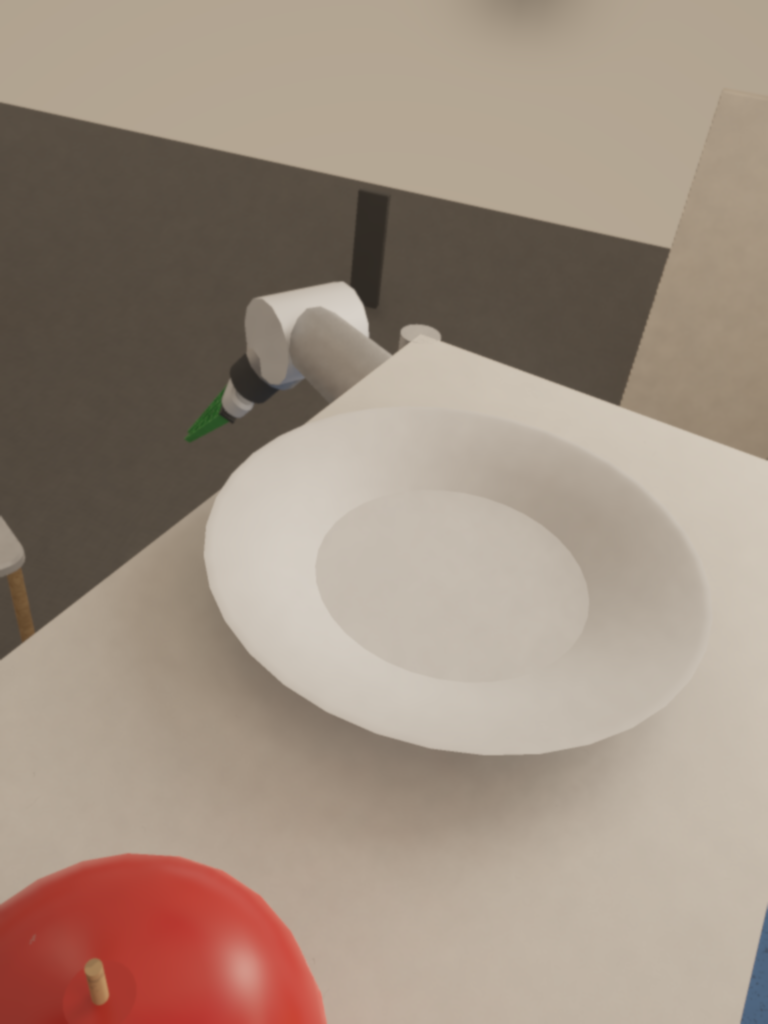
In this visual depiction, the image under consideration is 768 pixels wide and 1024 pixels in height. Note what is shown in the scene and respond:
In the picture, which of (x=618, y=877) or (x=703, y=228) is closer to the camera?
(x=618, y=877)

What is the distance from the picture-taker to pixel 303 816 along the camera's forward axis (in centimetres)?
24.1

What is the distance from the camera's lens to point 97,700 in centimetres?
26.3

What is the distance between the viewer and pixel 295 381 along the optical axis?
3.634 feet

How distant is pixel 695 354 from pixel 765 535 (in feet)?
8.229

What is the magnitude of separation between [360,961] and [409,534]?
0.157 meters

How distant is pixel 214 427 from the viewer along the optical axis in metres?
1.181

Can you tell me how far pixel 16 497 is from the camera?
251.8 centimetres

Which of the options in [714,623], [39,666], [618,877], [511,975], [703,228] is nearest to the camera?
[511,975]

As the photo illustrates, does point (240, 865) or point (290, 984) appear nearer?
point (290, 984)

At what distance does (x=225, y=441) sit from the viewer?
2838 millimetres

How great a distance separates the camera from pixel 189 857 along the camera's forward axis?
22.8cm

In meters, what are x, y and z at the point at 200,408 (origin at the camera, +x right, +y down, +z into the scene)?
(-0.622, -0.351, 2.970)

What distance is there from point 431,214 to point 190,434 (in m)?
3.718

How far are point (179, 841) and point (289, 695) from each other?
0.185 feet

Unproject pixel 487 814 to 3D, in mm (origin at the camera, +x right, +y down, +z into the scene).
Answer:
(29, 85, 247)

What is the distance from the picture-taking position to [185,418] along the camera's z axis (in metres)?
2.915

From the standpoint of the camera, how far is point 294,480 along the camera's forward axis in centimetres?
33.5

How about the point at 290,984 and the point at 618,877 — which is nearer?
the point at 290,984

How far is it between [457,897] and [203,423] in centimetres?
104.2

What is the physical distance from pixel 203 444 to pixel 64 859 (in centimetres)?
265.3

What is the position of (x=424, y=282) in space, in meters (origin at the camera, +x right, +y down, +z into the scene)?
(0.182, -1.032, 3.940)

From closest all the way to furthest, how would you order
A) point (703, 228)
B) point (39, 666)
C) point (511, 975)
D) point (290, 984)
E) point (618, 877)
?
point (290, 984) → point (511, 975) → point (618, 877) → point (39, 666) → point (703, 228)
